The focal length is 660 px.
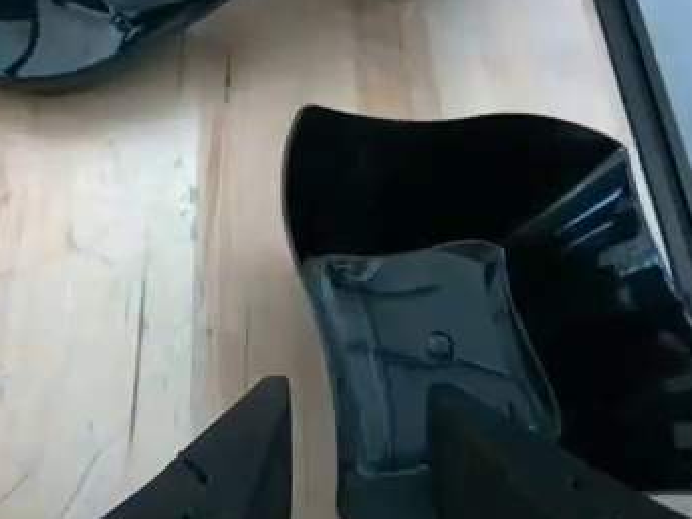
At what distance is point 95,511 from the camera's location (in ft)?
0.390

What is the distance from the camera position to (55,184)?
144 millimetres

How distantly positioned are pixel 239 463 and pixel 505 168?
97 millimetres

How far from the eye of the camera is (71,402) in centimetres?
12.6

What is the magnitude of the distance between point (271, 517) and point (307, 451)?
0.059m

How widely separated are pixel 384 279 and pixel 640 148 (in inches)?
4.92

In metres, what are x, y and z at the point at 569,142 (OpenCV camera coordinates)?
(0.048, -0.025, 0.146)

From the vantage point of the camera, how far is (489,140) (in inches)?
5.63

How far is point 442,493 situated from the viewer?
9.3cm

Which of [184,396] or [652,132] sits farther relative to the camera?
[652,132]

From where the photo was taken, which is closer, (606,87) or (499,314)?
(499,314)

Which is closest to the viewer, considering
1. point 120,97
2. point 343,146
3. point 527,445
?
point 527,445

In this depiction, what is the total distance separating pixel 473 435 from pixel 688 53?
135.2 centimetres

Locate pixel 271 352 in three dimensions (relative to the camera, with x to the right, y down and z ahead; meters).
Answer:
(-0.017, 0.021, 0.145)

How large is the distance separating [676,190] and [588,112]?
0.038 meters

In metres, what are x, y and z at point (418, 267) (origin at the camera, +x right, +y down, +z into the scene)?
(0.015, 0.002, 0.141)

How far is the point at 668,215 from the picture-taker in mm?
207

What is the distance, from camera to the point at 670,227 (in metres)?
0.205

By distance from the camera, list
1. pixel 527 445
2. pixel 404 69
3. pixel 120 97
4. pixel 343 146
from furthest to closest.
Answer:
pixel 404 69, pixel 120 97, pixel 343 146, pixel 527 445

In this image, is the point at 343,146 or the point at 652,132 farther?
the point at 652,132

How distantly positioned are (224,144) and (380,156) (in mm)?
47

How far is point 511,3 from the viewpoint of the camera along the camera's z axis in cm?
22.5

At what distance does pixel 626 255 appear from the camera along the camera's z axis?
14.6 centimetres
